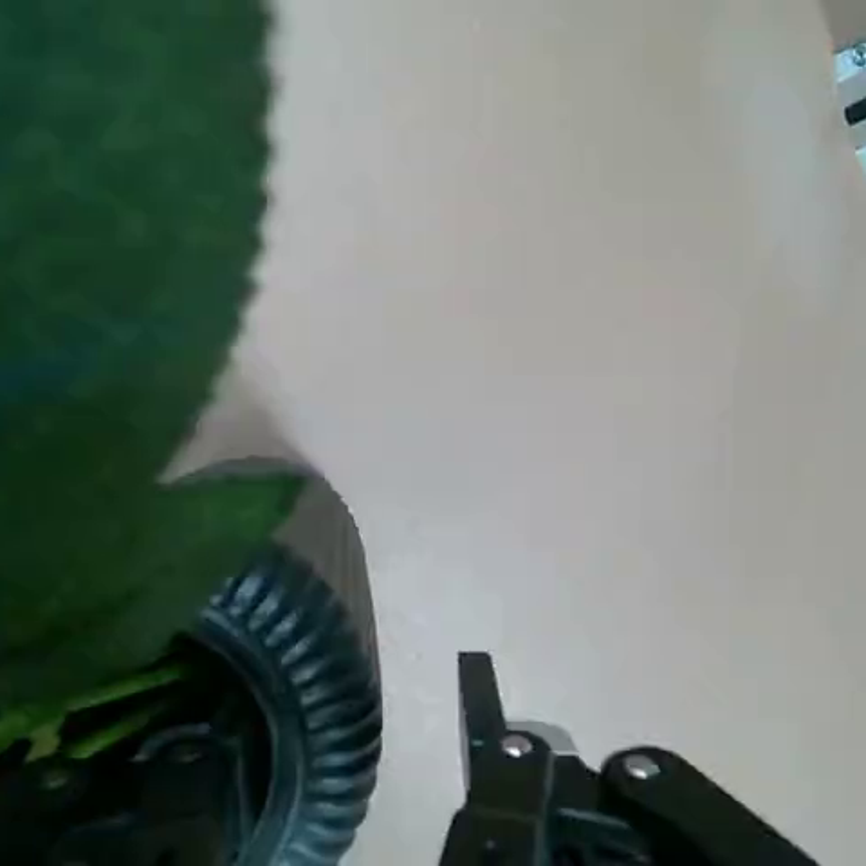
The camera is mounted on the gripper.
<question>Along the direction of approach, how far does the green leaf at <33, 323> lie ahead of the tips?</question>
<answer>11.0 centimeters</answer>
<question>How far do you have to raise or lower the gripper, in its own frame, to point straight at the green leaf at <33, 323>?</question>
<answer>8.4 centimeters up</answer>
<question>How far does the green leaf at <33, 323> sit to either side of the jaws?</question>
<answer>13.2 centimeters left</answer>
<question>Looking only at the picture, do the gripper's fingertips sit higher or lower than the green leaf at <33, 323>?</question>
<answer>lower</answer>
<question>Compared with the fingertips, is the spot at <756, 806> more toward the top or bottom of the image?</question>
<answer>bottom</answer>
